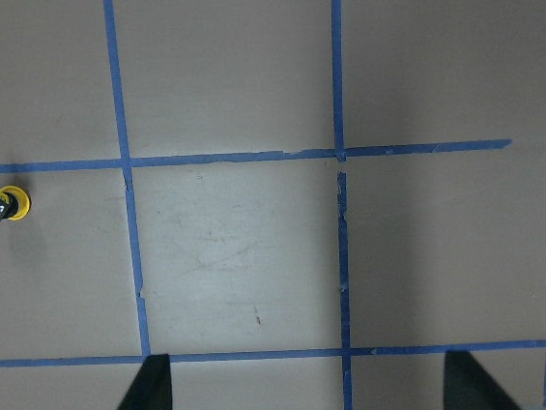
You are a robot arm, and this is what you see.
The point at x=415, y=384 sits 54 centimetres from the camera.
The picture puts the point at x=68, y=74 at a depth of 48 centimetres.
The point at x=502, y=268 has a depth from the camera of 51 centimetres.
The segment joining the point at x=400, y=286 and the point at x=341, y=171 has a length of 15 centimetres.
